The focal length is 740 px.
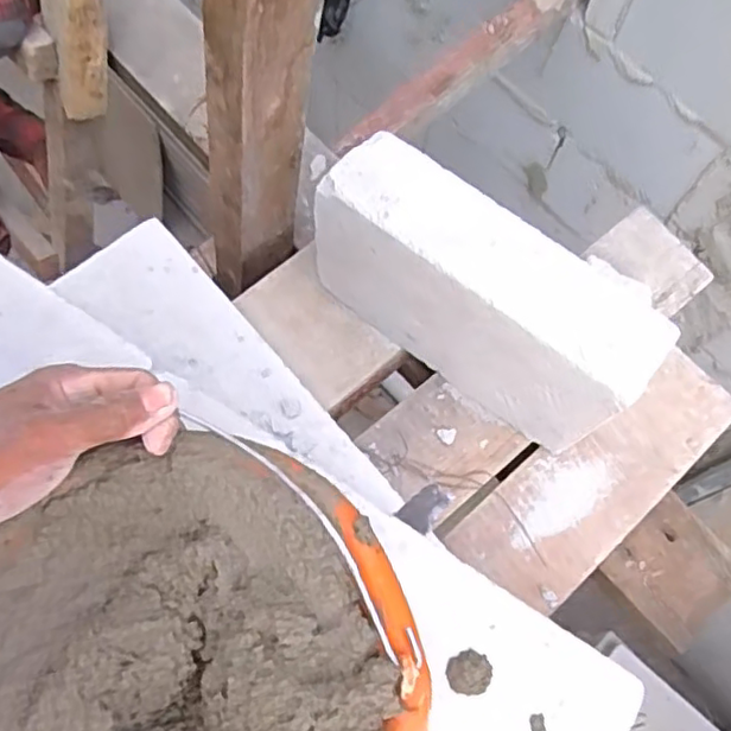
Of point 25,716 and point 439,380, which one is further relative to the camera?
point 439,380

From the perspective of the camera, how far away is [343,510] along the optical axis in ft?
1.256

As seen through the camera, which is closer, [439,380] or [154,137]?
[439,380]

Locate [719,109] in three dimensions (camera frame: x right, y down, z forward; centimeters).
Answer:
(49.6, -35.8, 103.7)

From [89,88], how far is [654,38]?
2.550ft

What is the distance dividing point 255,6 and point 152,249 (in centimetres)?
26.5

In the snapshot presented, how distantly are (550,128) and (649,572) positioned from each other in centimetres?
86.0

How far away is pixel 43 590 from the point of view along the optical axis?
0.378 meters

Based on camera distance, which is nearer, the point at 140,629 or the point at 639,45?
the point at 140,629

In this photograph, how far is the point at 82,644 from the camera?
1.170 ft

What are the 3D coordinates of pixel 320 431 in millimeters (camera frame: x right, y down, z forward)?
(-38, 57, 637)

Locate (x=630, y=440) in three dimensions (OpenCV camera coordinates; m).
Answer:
(0.268, 0.076, 0.746)

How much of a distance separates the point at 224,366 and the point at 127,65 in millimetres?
466

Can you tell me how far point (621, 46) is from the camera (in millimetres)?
1096

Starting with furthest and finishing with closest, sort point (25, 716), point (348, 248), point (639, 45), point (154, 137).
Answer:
point (154, 137) > point (639, 45) > point (348, 248) > point (25, 716)

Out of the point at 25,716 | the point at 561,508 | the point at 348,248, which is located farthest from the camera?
the point at 561,508

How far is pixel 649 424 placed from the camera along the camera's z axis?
750mm

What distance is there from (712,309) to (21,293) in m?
1.132

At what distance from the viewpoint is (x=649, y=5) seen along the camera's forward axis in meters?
1.024

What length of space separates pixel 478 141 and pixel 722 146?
49.3 centimetres

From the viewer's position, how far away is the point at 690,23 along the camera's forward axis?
3.250 feet

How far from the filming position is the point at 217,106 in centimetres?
60.0
